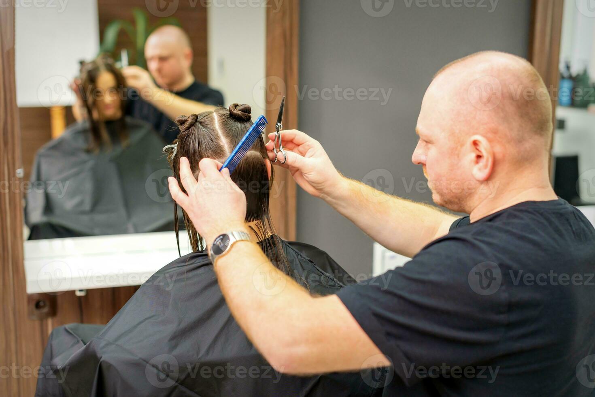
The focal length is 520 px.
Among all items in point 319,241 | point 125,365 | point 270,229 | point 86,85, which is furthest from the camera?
point 319,241

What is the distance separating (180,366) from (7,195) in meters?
1.29

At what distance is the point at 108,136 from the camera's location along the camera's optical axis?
228 cm

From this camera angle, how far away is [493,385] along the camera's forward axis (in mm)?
1093

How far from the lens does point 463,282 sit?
1024 millimetres

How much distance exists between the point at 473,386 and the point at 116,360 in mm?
888

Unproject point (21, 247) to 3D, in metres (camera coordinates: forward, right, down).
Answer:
(2.23, -1.18, 0.21)

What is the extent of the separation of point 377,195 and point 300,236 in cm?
80

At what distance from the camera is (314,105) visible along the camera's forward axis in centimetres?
247

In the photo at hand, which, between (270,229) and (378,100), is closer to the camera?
(270,229)

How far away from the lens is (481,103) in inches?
45.0

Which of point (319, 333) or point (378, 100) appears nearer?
point (319, 333)

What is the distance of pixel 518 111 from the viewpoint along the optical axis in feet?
3.71

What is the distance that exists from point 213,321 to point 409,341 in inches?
25.3

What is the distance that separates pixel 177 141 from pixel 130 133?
0.80 m

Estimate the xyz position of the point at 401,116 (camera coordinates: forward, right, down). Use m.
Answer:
(2.58, 0.51, -0.41)

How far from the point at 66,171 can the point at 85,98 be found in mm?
332

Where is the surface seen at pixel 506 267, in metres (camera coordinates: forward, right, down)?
(1.04, 0.42, 0.14)

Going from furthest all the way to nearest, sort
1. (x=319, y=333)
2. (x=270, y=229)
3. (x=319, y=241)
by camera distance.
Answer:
1. (x=319, y=241)
2. (x=270, y=229)
3. (x=319, y=333)

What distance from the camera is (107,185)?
7.70ft

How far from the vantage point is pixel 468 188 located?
4.00 ft

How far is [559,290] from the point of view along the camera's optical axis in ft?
3.48

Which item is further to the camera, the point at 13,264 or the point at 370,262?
the point at 370,262
